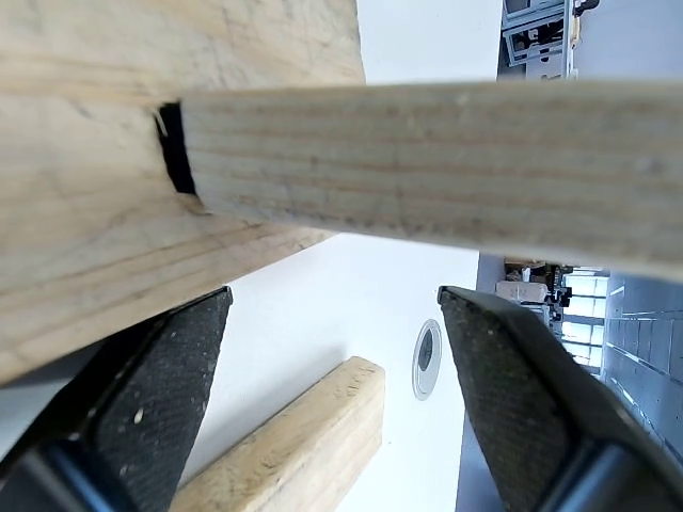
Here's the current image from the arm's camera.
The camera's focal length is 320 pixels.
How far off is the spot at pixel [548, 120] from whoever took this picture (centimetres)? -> 3.6 cm.
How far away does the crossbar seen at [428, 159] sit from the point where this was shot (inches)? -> 1.7 in.
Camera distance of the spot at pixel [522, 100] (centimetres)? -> 3.7 cm.
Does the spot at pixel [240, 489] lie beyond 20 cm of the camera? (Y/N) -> N.
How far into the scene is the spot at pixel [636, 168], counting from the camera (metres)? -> 0.034 m.
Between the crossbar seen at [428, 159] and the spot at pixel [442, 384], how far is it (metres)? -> 0.269 m.
